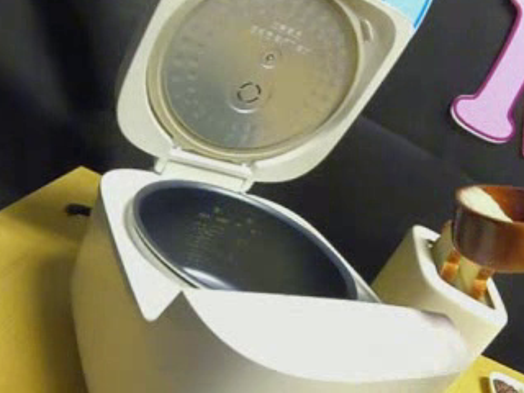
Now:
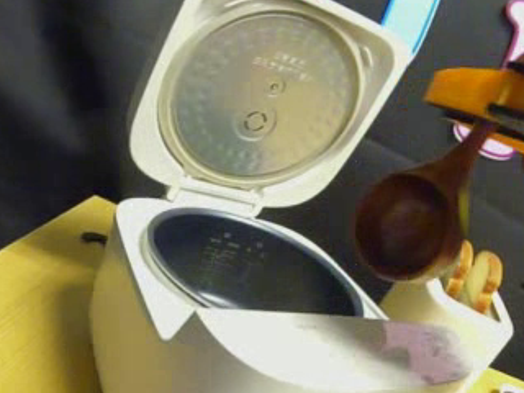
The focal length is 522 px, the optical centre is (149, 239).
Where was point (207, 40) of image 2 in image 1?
[201, 7]
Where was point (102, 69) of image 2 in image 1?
[92, 39]
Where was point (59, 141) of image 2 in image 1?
[46, 111]
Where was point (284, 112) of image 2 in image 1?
[279, 83]
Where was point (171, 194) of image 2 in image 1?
[159, 165]
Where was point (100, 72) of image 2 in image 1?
[90, 42]
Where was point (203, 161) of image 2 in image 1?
[194, 132]
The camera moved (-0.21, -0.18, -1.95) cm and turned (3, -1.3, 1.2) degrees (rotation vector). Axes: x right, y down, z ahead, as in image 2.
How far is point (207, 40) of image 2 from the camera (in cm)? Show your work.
Match in image 1: (201, 7)
Lens distortion: too large to triangulate
Depth ~ 42.0 cm
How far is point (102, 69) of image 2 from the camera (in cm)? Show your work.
Match in image 1: (92, 39)
Lens distortion: too large to triangulate
Depth ~ 77.5 cm
